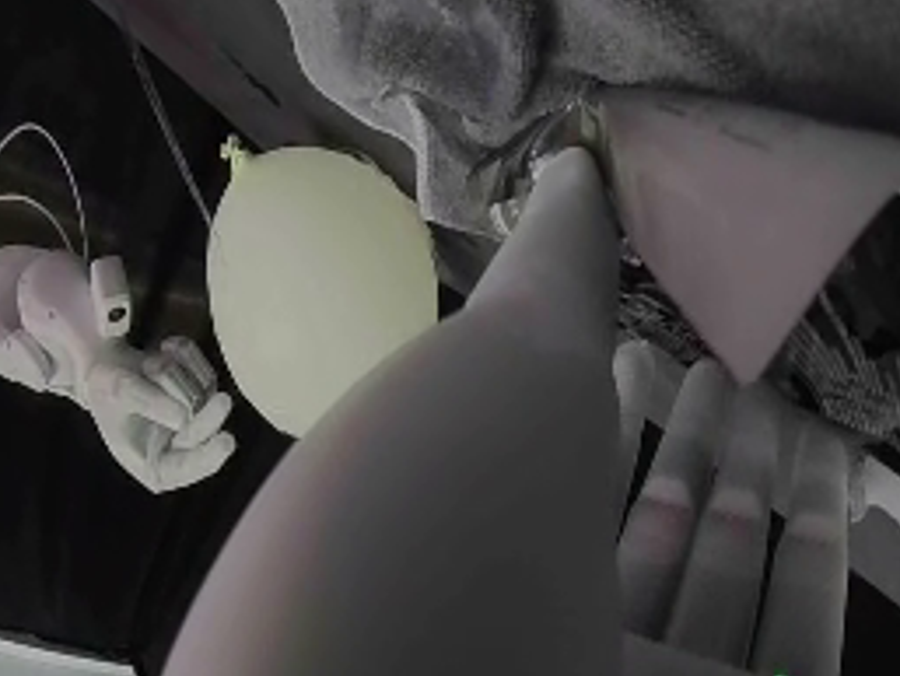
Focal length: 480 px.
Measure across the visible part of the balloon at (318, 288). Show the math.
Physical size ≈ 14.4 cm
Endpoints: (210, 301), (436, 276)
Apparent size = √((436 − 210)² + (301 − 276)²) = 227 px
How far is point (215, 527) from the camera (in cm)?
131.8
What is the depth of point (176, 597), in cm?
139.1
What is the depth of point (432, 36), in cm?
11.0
